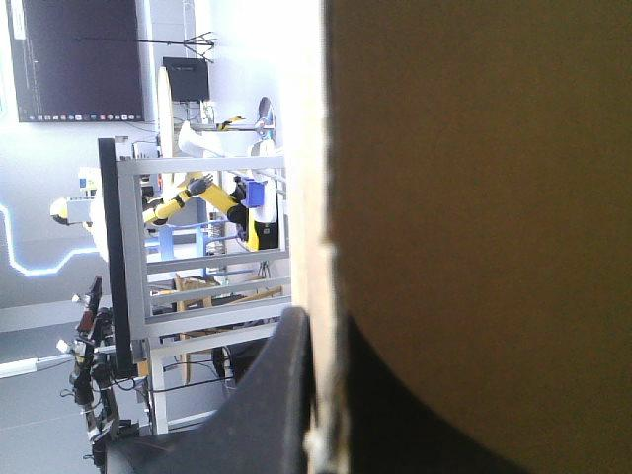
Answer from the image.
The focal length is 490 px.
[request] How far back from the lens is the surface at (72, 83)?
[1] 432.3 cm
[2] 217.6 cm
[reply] 1
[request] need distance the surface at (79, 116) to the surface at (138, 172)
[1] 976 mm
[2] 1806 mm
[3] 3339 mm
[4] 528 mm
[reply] 3
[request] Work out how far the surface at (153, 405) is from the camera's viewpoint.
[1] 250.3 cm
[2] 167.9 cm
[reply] 2
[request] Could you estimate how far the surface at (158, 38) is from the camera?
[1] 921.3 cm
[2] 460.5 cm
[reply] 2
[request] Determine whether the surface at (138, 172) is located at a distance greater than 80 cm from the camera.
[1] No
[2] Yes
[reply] 2
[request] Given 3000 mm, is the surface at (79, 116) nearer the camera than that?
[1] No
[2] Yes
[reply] 1
